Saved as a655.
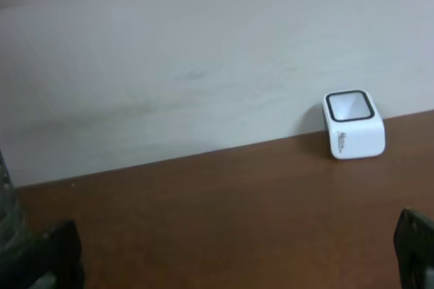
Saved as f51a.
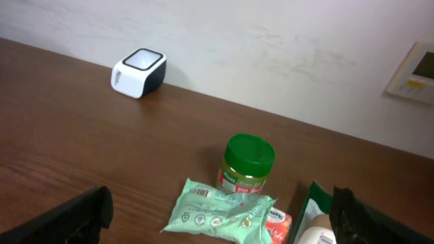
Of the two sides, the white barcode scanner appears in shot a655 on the right.
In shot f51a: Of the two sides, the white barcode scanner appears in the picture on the left.
